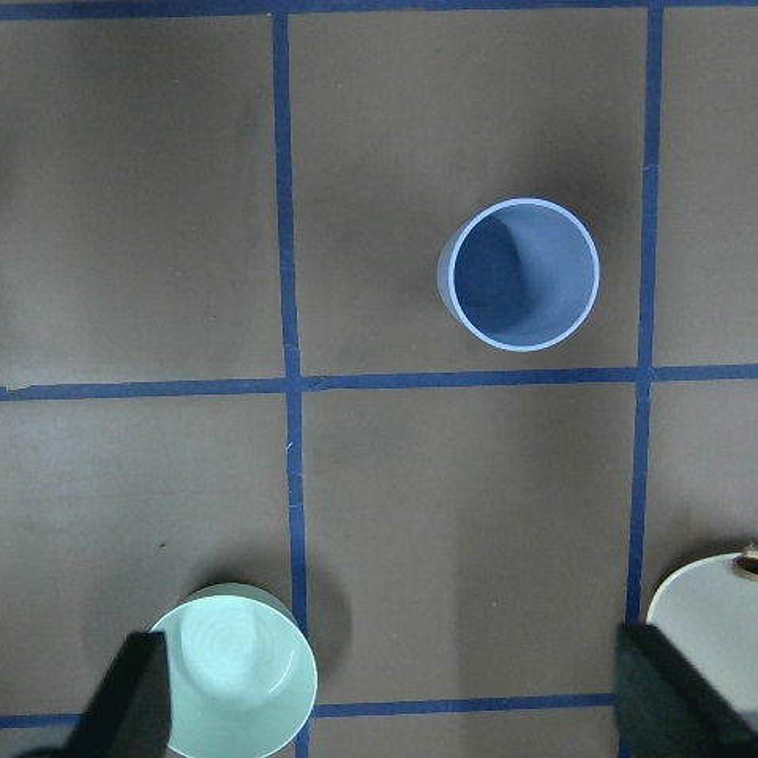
Prompt: Gripper-to-mint-green bowl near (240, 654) alignment offset, please. (in centimetres)
Response: Left by 7.8 centimeters, down by 17.5 centimeters

Prompt: How far in the gripper's pointing direction does the mint-green bowl lie beyond the fingertips in centimetres?
Response: 34.0 centimeters

